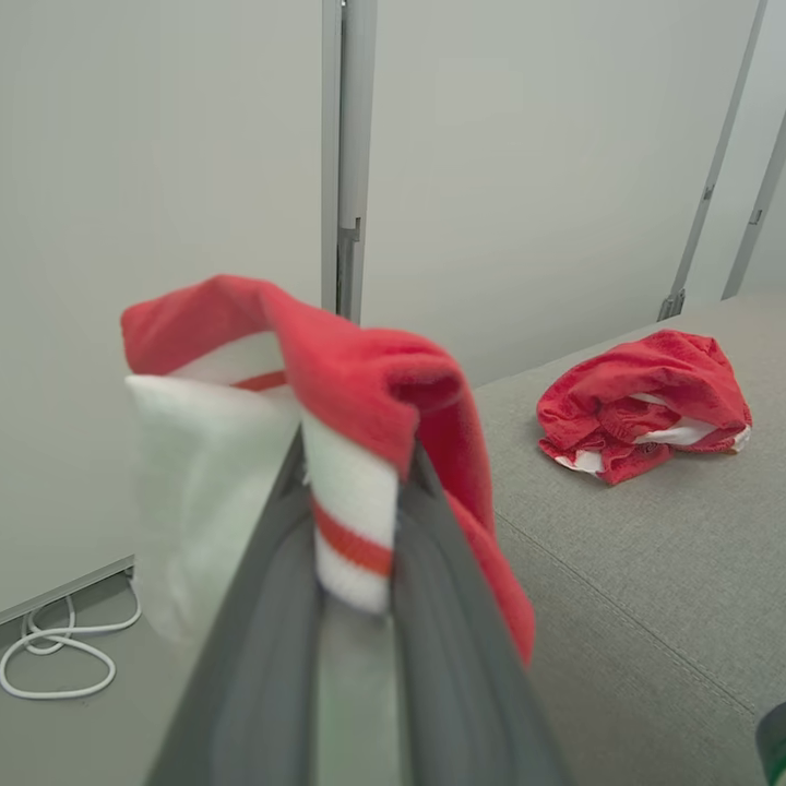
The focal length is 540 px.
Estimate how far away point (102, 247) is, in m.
0.563
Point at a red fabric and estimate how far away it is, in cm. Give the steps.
Position in the image: (673, 367)
Opposite edges: (621, 345), (655, 465)
Apparent span = sqrt((655 - 621)**2 + (465 - 345)**2) = 125 px
Physical span ~ 11.3 cm
Depth = focal length * physical span / apparent span = 540 * 11.3 / 125 = 48.8 cm
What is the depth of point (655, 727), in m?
0.350
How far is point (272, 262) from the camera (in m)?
0.693
